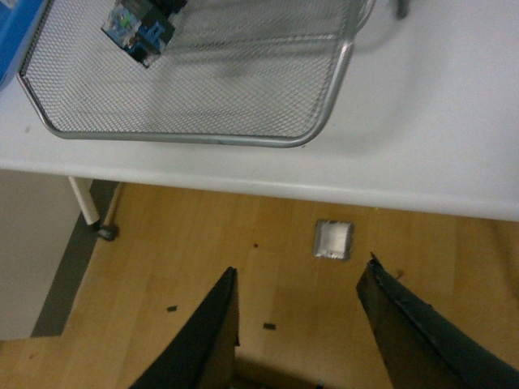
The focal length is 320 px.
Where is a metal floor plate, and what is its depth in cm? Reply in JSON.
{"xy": [334, 241], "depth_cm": 94.7}
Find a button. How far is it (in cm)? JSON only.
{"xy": [139, 23], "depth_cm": 23.1}
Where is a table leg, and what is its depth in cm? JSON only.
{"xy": [85, 203], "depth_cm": 116.9}
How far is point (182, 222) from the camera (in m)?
1.144
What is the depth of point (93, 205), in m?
1.200
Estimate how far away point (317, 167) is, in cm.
26.7
